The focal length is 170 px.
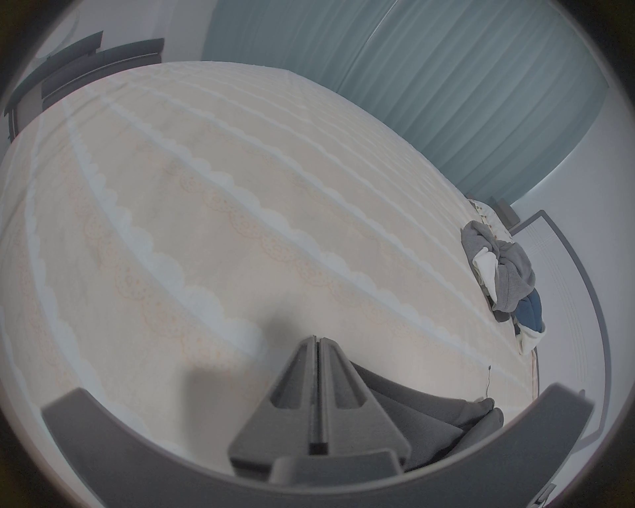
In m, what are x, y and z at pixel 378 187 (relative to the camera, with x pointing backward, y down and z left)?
(-0.237, -0.100, -0.091)

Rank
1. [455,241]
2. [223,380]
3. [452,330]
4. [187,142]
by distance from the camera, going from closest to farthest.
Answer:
[223,380], [187,142], [452,330], [455,241]

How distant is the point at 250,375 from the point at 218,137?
0.216 metres

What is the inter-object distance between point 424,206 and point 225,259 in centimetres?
35.0

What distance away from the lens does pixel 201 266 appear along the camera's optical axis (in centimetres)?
8.8

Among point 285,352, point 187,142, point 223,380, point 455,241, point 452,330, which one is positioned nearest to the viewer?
point 223,380

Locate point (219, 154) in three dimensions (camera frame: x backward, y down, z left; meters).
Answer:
(-0.137, -0.095, 0.093)

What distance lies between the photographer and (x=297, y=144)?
8.03 inches

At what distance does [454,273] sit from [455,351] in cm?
12.9

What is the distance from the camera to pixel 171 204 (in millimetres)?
95

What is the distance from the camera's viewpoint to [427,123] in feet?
3.010

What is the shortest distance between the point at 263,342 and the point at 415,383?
12.5 centimetres

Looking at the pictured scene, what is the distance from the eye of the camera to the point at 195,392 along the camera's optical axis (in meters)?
0.057

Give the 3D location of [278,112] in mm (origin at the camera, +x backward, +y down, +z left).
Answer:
(-241, -245, 67)

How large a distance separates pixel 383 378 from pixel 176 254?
6.01 inches

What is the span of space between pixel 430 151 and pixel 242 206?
1.512 metres

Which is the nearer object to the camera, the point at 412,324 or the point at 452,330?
the point at 412,324

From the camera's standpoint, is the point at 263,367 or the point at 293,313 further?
the point at 293,313

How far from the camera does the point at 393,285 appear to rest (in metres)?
0.148

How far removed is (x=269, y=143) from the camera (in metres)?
0.179

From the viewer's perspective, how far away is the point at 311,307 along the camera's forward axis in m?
0.106

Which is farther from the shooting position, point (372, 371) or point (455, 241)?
point (455, 241)

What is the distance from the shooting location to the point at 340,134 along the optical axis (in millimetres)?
301
